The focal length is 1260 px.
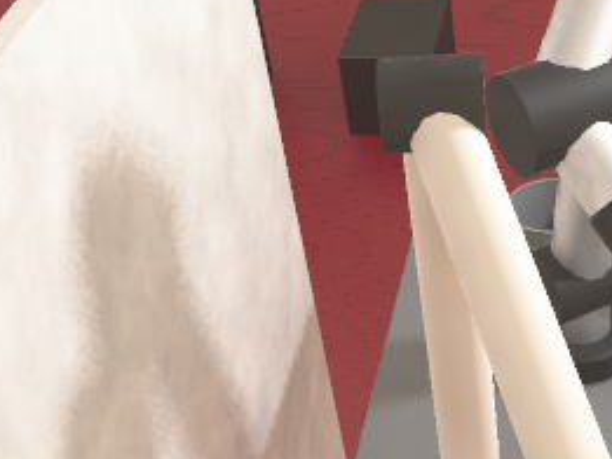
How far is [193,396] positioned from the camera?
1.155 metres

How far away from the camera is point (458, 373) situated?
30.48 inches

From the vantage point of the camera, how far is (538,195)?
4.054 ft

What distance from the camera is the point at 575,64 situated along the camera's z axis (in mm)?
816

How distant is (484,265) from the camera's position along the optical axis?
63.0 centimetres

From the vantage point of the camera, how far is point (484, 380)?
0.784m

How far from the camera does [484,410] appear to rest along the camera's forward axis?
798mm

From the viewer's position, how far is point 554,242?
1.060 meters

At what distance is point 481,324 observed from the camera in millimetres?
628
